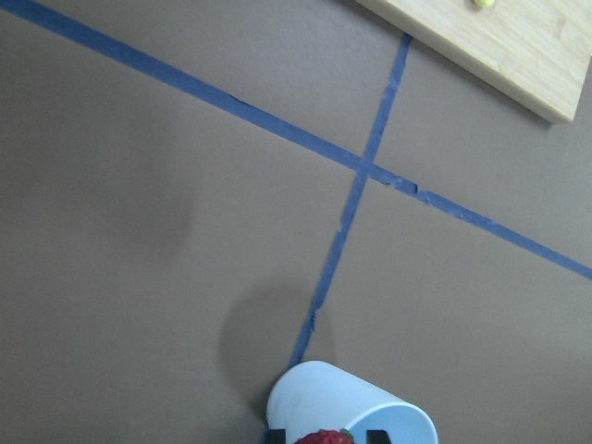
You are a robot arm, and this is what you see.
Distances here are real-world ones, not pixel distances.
distance between point column 376, row 114 and point column 422, row 40 ... 2.4 in
Euclidean point column 265, row 362–point column 252, row 389 ... 0.8 in
range to point column 265, row 362 ... 10.9 in
point column 422, row 40 camera range ... 11.7 in
dist point column 411, row 94 to point column 318, row 281 ... 5.8 in
